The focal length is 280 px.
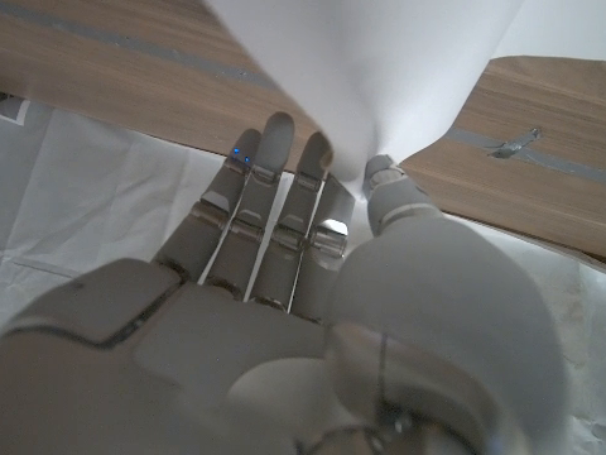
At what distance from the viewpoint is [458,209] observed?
1.553ft

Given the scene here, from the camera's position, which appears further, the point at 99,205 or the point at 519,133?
the point at 99,205

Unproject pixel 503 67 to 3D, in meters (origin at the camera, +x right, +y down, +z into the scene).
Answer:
(0.126, -0.093, 0.189)

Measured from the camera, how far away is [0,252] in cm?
46.5

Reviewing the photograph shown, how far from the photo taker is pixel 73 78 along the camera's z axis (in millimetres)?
356

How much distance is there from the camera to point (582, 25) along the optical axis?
0.152 meters

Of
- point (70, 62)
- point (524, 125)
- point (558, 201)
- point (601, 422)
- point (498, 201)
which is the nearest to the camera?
point (524, 125)

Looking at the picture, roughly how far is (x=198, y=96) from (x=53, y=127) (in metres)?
0.393

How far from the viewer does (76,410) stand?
0.042 m

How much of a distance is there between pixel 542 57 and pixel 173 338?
0.770 feet

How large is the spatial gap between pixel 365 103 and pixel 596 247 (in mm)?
582

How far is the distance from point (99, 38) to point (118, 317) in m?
0.313

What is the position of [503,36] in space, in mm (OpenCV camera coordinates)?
(108, -95, 163)

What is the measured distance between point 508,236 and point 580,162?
277mm

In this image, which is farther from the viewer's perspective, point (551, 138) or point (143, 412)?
point (551, 138)

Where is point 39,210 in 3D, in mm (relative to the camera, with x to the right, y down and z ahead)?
(-481, -29, 483)

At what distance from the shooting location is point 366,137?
0.411 feet

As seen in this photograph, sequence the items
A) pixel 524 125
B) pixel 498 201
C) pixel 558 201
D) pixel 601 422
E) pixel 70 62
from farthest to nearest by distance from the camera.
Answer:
pixel 601 422 > pixel 498 201 > pixel 558 201 > pixel 70 62 > pixel 524 125

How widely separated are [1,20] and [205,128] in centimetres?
21.7

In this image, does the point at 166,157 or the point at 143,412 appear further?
the point at 166,157

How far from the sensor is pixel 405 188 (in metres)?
0.100

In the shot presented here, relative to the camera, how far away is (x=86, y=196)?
499 mm

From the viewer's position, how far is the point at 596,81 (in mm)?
184
